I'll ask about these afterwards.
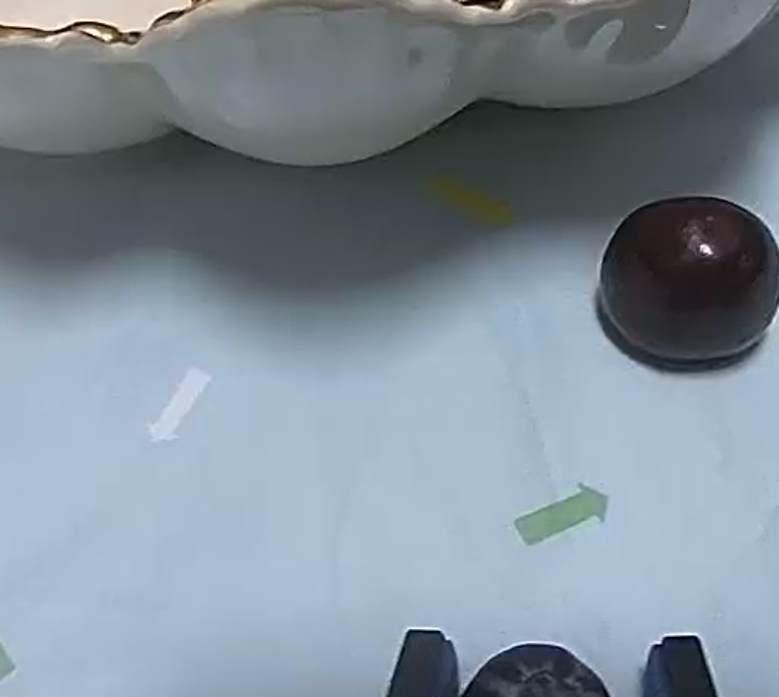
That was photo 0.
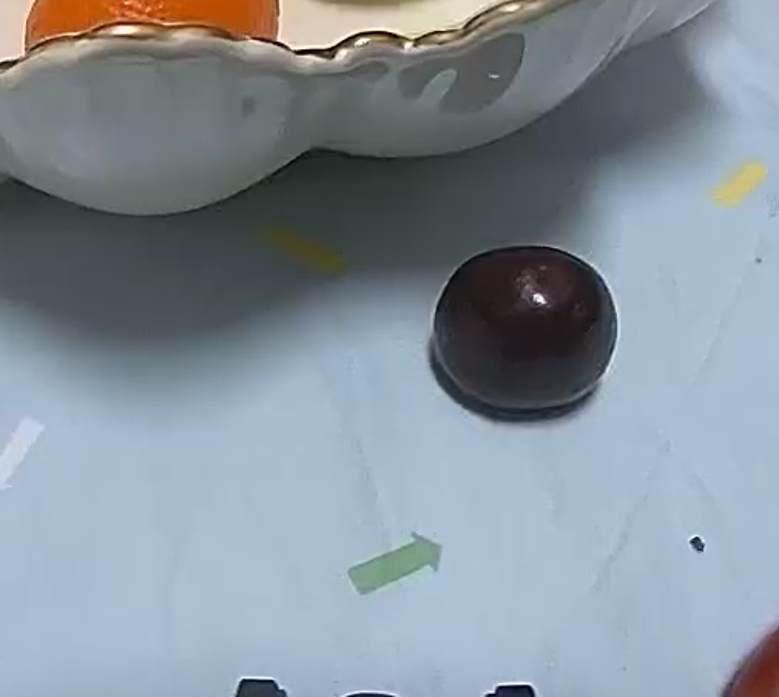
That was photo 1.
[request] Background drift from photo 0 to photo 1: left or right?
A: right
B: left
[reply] B: left
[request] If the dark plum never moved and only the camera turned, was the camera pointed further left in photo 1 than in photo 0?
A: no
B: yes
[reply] A: no
